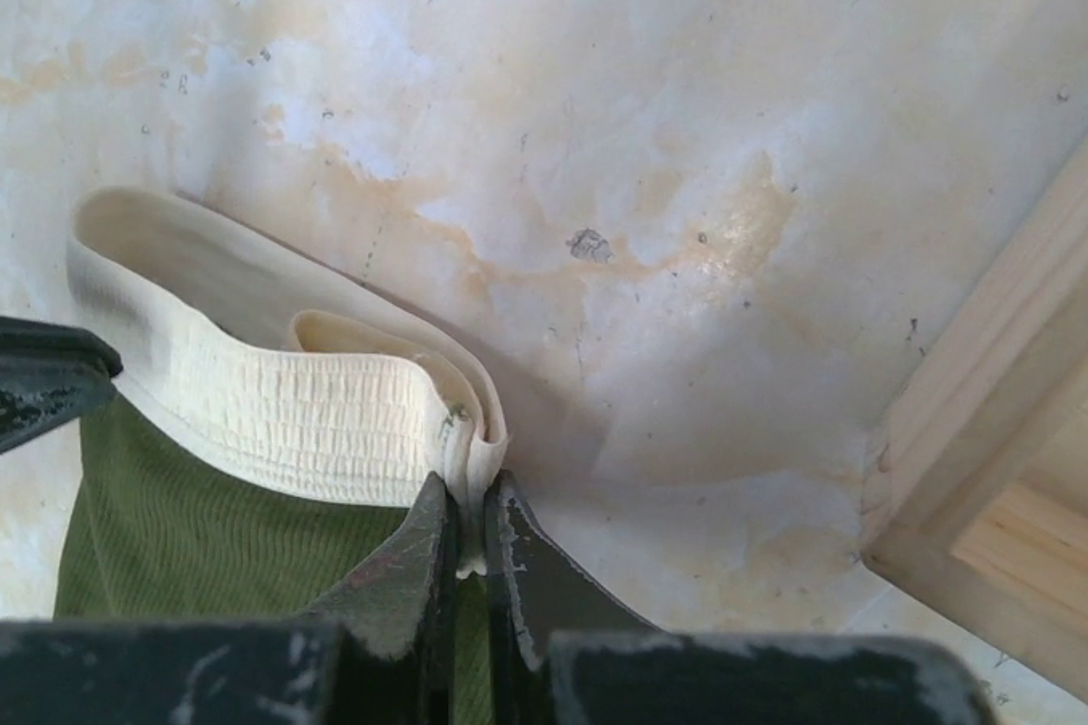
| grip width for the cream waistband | 2.0 in |
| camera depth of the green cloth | 7.4 in |
